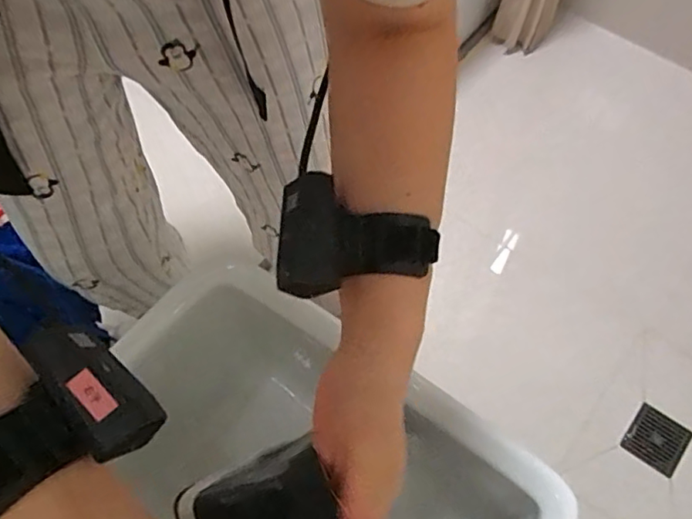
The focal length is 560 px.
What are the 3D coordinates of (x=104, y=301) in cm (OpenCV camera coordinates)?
(-30.8, 5.8, 74.0)

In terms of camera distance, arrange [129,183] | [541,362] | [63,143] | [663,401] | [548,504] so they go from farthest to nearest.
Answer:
[541,362] > [663,401] > [129,183] > [63,143] > [548,504]

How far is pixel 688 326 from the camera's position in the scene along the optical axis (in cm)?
101.4

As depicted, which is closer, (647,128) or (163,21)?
(163,21)

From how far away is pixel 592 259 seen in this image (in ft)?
3.637

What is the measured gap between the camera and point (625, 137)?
1179mm

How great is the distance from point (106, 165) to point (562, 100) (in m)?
0.993

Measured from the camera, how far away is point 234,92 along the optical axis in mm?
553

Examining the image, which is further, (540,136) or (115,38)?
(540,136)

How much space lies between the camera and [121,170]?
612 millimetres

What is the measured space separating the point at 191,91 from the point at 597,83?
1008 millimetres

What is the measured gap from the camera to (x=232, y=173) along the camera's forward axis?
683 millimetres

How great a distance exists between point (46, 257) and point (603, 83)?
44.79 inches

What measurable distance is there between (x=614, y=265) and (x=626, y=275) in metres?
0.031

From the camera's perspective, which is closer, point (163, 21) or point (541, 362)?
point (163, 21)

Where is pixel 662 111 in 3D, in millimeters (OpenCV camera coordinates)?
(684, -316, 1199)

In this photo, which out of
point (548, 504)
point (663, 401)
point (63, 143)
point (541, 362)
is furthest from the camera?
point (541, 362)

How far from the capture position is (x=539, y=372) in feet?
3.410

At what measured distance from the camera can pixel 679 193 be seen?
115.3cm

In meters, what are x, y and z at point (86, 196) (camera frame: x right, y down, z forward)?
(-0.256, -0.059, 0.584)

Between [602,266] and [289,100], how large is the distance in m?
0.800

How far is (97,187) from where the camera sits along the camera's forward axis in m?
0.590

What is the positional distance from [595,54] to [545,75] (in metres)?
0.121
